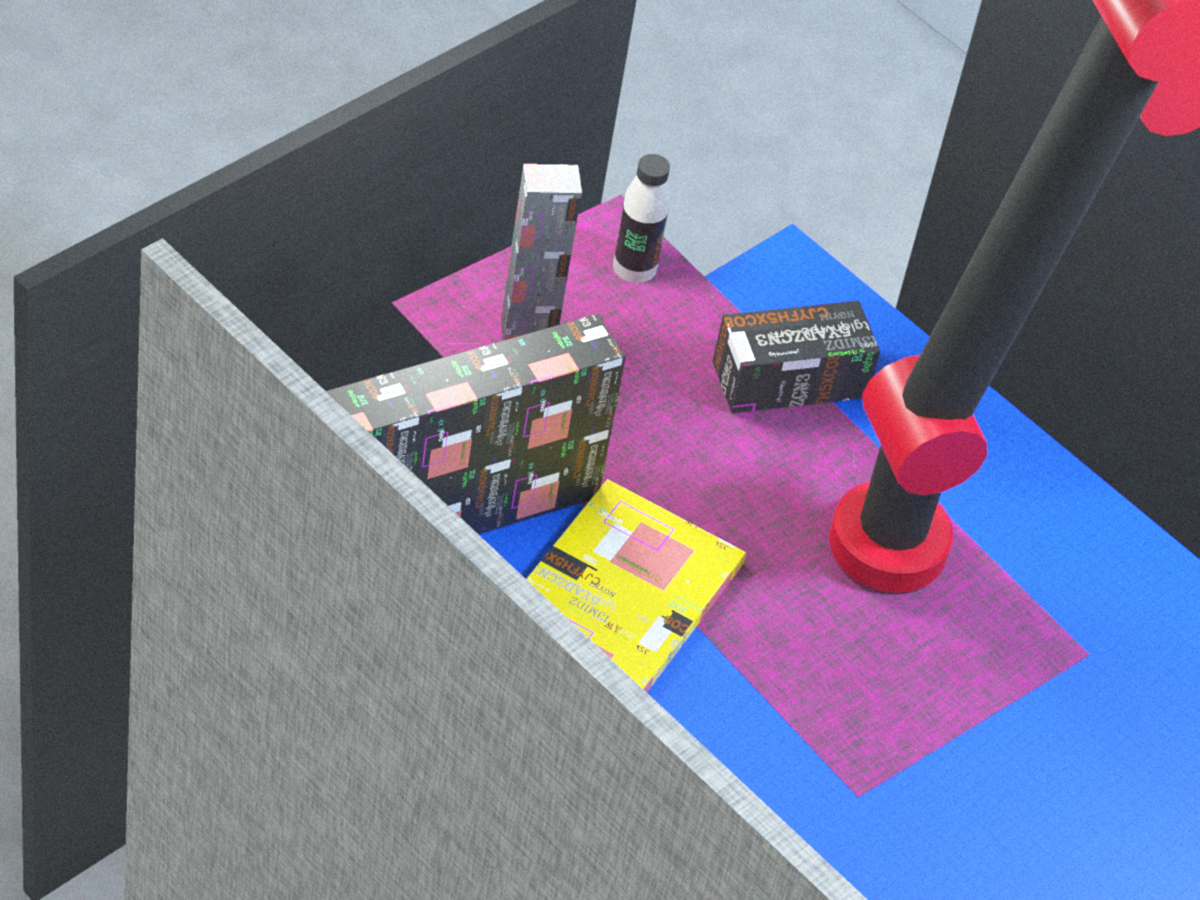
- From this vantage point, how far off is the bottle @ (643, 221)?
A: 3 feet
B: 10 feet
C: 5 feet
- B
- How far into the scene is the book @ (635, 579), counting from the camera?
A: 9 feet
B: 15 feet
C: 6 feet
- A
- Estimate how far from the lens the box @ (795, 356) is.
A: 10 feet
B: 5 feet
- A
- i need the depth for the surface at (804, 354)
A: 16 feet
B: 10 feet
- B
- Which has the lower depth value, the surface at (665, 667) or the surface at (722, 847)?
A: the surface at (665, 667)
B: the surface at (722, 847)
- B
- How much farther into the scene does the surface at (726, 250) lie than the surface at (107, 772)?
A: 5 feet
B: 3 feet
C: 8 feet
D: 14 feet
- B
